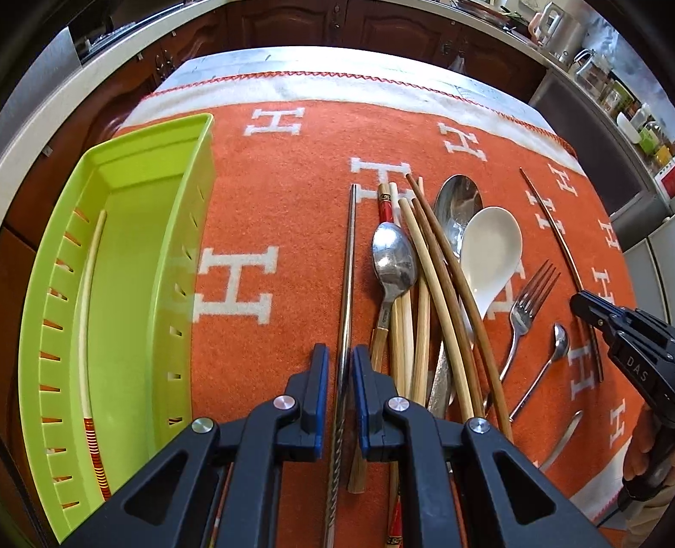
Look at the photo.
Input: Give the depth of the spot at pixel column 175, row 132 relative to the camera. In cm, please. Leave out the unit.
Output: 13.0
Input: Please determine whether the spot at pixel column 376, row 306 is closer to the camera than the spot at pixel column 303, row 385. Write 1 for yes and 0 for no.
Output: 0
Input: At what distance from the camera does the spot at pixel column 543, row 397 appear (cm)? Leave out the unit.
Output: 12.5
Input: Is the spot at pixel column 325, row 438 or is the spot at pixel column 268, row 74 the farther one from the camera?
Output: spot at pixel column 268, row 74
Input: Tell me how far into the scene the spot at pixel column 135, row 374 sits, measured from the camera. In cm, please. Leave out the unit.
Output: 10.7
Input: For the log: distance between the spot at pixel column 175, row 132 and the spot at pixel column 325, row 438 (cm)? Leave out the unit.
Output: 20.2
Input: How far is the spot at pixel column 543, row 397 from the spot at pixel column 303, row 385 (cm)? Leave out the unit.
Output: 16.5
